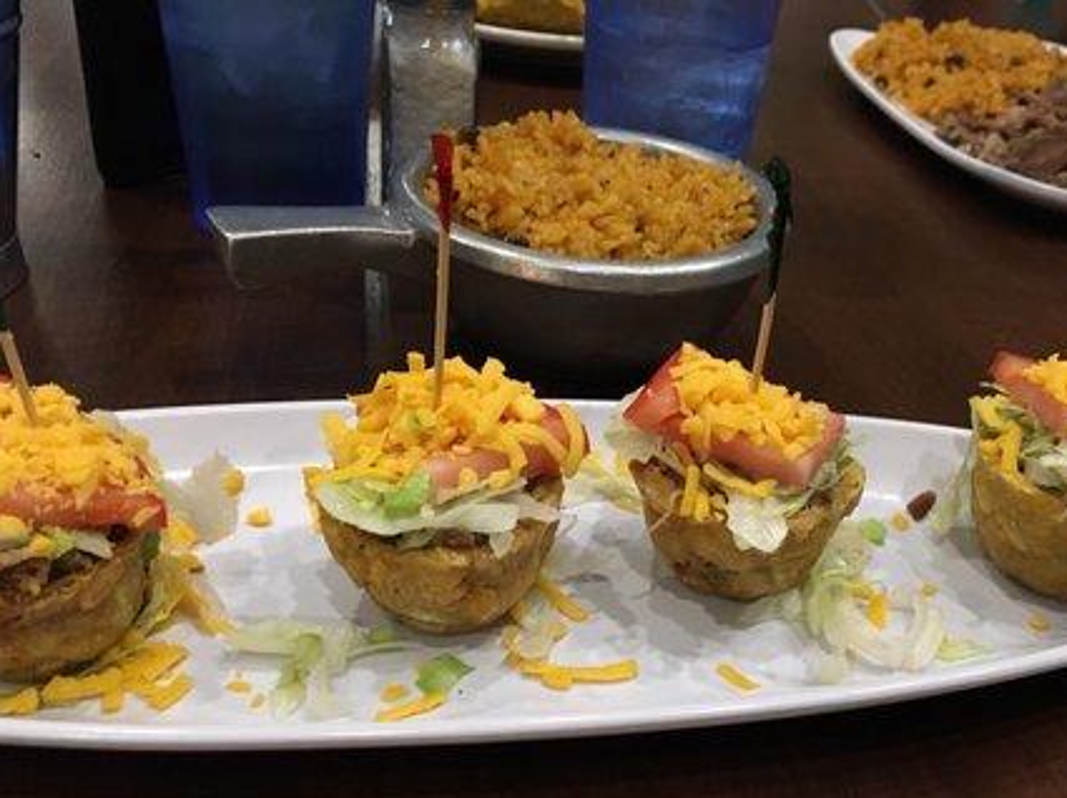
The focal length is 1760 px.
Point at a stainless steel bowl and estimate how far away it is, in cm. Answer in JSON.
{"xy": [515, 274], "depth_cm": 52.1}
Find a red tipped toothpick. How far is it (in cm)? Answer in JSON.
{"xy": [443, 247], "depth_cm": 42.8}
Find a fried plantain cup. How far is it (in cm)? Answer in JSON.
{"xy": [445, 570], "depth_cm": 43.3}
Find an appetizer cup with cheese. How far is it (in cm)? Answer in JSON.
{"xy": [445, 493], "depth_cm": 43.1}
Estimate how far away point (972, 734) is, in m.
0.450
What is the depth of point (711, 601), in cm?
48.3
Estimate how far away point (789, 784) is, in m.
0.431
